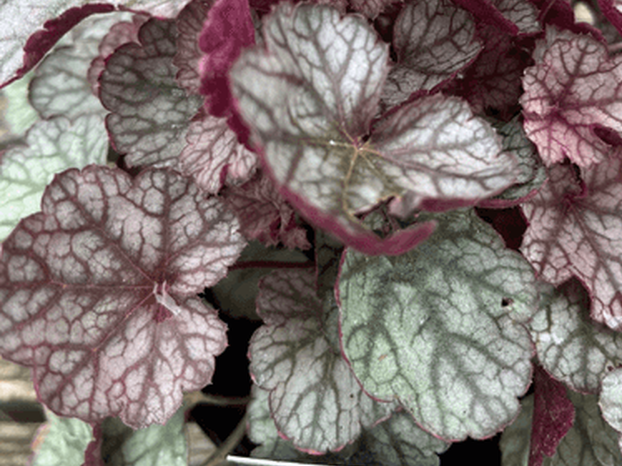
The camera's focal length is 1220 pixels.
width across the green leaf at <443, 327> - 6.1 cm
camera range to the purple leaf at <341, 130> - 34.8 cm
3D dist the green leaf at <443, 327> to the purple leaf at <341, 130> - 7.2 cm
